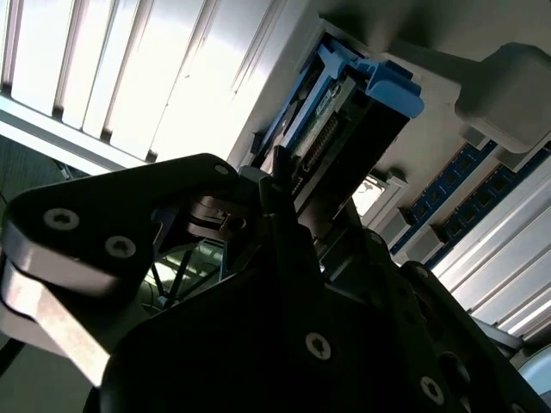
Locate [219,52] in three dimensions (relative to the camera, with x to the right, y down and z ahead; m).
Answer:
(-0.040, -0.110, 0.245)

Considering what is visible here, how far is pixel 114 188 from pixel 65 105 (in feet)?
0.775

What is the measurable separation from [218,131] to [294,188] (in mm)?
164

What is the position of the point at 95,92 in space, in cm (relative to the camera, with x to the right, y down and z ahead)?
(-14.0, -8.8, 26.3)

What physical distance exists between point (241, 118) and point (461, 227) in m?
0.201

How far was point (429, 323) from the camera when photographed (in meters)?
0.108

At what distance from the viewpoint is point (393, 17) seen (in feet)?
0.733

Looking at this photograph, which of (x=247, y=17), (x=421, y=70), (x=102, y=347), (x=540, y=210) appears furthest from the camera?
(x=540, y=210)

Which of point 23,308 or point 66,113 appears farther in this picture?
point 66,113

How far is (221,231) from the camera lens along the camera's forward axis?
0.110m

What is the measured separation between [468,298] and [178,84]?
1.144 ft

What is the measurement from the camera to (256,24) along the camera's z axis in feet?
0.769

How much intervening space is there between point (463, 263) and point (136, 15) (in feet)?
1.158

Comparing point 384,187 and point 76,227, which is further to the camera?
point 384,187

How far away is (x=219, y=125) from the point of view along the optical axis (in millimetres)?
272

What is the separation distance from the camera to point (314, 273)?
3.35 inches

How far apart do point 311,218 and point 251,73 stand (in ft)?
0.527

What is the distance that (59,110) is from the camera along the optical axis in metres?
0.271

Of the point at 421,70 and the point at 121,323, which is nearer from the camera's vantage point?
the point at 121,323

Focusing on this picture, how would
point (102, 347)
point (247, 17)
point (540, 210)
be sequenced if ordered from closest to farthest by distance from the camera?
1. point (102, 347)
2. point (247, 17)
3. point (540, 210)

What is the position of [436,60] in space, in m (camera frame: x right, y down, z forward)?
(0.077, -0.068, 0.160)

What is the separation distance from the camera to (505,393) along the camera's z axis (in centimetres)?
8.4

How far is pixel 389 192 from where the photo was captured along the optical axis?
0.278 m
